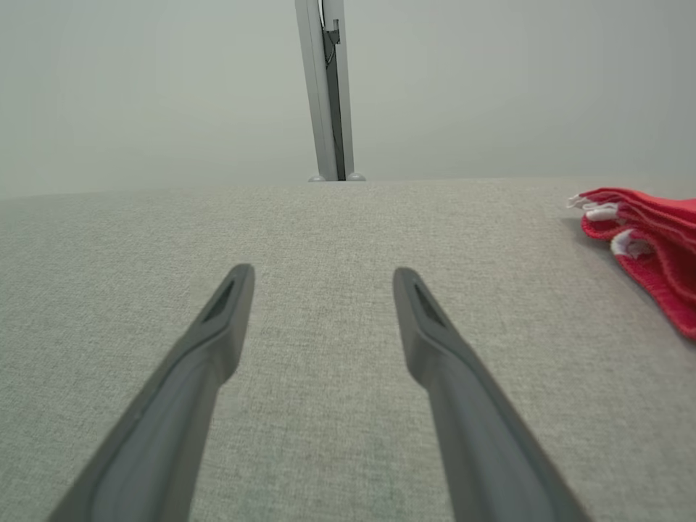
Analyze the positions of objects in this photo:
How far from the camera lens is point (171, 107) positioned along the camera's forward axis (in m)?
0.640

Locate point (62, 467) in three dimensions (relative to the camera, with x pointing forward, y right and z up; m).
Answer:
(0.151, -0.131, -0.095)

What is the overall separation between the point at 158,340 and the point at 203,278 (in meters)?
0.057

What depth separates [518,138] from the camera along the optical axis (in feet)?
2.002

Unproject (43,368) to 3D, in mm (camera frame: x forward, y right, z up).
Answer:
(194, -179, -64)

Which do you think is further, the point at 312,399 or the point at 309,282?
the point at 309,282

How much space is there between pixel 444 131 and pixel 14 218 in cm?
63.4

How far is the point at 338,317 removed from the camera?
0.208 metres

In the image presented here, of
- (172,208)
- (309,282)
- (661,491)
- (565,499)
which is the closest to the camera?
(565,499)

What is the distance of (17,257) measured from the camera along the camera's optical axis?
302mm

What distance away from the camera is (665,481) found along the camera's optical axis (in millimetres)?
135

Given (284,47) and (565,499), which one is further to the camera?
(284,47)

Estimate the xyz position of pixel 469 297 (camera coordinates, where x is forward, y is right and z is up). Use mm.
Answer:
(216, 72, -22)

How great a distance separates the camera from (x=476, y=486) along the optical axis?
0.058 m

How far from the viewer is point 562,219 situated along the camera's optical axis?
0.284 meters

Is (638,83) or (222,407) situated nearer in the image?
(222,407)

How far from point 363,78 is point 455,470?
2.045ft

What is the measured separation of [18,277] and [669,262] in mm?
458

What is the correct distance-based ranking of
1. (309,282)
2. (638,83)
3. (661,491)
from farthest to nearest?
1. (638,83)
2. (309,282)
3. (661,491)

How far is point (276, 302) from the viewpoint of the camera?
0.222 m

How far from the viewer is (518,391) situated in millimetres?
168

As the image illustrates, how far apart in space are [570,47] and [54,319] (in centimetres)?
70.2
